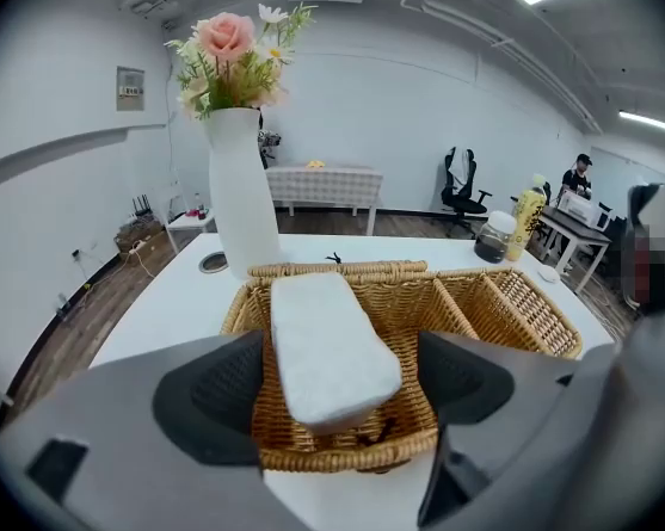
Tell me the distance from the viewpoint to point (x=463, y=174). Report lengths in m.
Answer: ~1.93 m.
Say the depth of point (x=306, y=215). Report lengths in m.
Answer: ~2.37 m.
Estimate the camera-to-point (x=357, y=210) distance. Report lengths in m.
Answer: ~2.48 m.
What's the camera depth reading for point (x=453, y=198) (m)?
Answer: ~1.98 m.
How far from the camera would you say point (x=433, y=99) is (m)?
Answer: ~1.55 m.
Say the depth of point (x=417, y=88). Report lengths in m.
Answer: ~1.50 m.
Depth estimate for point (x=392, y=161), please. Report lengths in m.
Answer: ~2.10 m.
